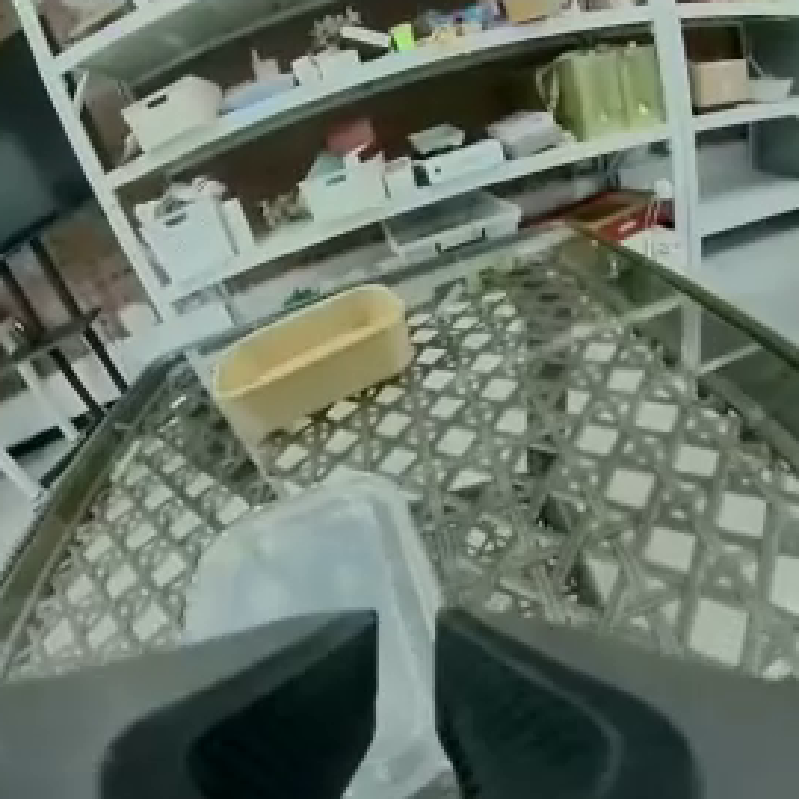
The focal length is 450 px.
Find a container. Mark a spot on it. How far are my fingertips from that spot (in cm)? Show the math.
Where the fingertips would meet: at (379, 610), depth ≈ 10.7 cm
Container: at (344, 344), depth ≈ 33.0 cm
Ahead = object depth - fingertip depth = 33.0 - 10.7 = 22.3 cm
Right of the fingertips ≈ -4.0 cm
Down from the fingertips ≈ -9.4 cm
Distance = sqrt(ahead^2 + right^2 + down^2) = sqrt(22.3^2 + (-4.0)^2 + (-9.4)^2) = 24.5 cm
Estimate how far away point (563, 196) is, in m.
2.004
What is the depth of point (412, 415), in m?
0.337
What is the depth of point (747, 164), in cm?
200.8
